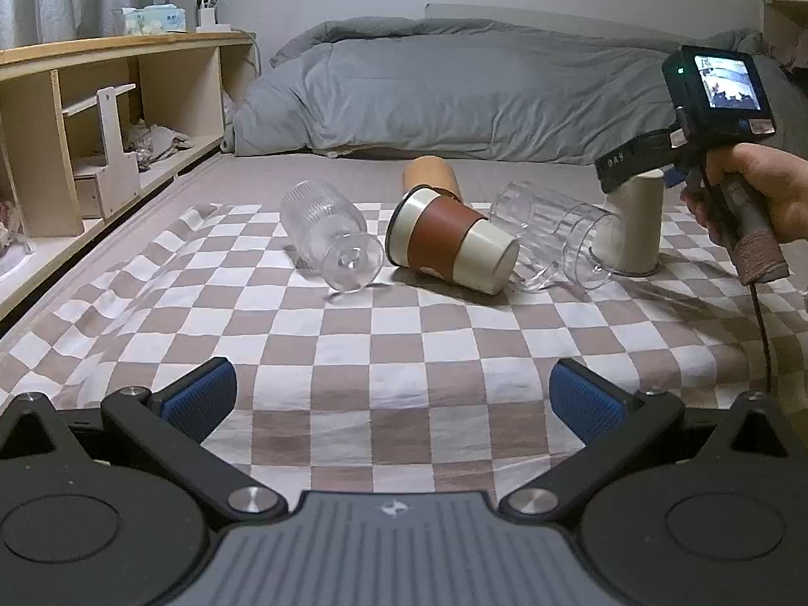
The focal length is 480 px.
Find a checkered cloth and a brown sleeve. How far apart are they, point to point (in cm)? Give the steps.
Checkered cloth: at (395, 360), depth ≈ 33.7 cm
Brown sleeve: at (447, 240), depth ≈ 40.6 cm
Offset across the image ≈ 9.9 cm
Depth offset = 40.6 - 33.7 = 6.9 cm
Distance = √(offset across the image² + depth offset²) = √(9.9² + 6.9²) = 12.1 cm
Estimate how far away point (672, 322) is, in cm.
36.3
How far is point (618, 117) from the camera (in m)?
1.172
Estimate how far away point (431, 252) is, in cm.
41.4
